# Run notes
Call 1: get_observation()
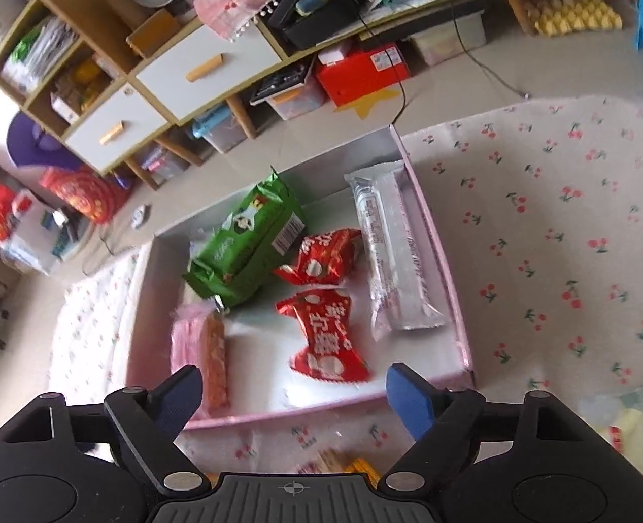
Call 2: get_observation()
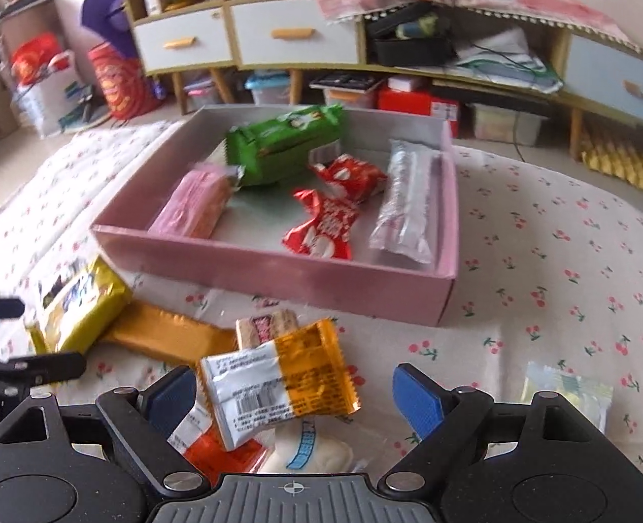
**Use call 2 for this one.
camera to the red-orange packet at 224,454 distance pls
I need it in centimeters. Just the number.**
16.8

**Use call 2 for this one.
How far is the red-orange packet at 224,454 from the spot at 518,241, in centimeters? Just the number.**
25.3

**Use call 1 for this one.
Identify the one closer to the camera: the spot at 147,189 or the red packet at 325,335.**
red packet at 325,335

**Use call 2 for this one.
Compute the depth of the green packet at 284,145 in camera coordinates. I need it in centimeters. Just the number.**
29.6

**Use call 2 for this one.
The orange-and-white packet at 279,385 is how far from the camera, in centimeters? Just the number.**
17.3

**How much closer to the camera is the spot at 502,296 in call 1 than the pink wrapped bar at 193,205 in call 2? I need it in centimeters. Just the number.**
5.4

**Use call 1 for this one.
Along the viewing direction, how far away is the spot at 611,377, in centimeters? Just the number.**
15.6

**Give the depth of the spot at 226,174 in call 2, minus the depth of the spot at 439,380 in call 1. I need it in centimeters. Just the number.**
12.4

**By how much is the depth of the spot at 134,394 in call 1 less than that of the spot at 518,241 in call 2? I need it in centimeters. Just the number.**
18.4

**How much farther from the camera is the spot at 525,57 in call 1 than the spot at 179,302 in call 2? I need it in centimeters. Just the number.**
50.0

